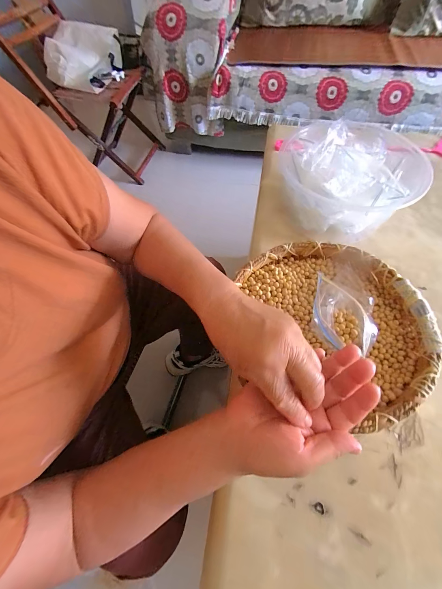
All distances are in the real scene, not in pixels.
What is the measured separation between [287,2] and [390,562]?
181.4 cm

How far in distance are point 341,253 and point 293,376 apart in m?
0.230

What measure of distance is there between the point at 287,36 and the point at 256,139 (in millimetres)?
577

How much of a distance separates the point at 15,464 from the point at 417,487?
1.330ft

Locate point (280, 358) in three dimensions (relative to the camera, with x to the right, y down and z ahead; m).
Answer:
(0.046, 0.050, 0.187)

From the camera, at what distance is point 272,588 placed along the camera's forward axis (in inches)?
9.19

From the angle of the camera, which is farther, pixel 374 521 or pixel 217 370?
pixel 217 370

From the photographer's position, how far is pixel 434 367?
25.2 cm

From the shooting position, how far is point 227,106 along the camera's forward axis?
106.0 cm

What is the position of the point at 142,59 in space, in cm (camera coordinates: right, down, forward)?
(-35.4, -106.4, 108.8)

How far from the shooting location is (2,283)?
0.649 ft

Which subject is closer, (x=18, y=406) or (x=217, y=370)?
(x=18, y=406)

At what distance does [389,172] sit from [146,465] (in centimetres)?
54.0

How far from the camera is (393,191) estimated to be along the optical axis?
0.387 meters

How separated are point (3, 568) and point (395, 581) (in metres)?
0.343

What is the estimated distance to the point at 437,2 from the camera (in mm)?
967

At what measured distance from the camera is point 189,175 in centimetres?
140.6

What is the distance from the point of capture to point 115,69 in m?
1.030

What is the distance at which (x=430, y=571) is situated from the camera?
231mm

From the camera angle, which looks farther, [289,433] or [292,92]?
[292,92]

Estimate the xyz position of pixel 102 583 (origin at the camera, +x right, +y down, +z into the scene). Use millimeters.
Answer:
(-323, 788, 653)

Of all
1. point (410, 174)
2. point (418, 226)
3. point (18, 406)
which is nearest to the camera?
point (18, 406)

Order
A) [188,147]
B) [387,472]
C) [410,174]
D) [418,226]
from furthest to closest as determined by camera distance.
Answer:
[188,147]
[418,226]
[410,174]
[387,472]
